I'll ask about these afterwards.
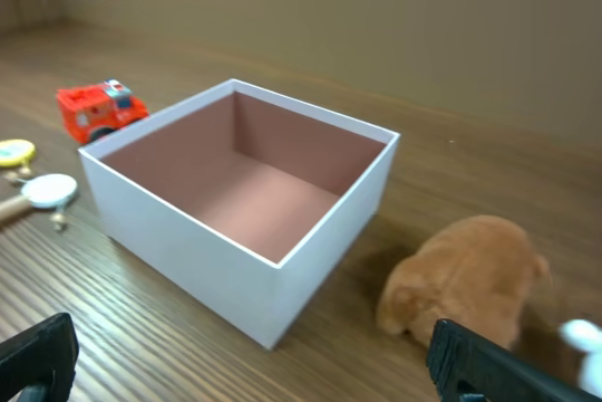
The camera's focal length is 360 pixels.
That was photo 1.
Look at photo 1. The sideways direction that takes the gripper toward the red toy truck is left.
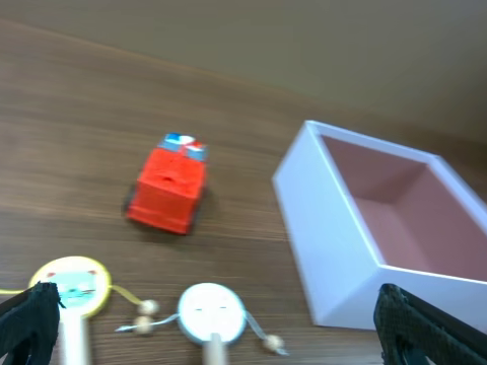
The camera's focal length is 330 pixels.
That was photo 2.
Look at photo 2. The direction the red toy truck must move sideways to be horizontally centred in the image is right.
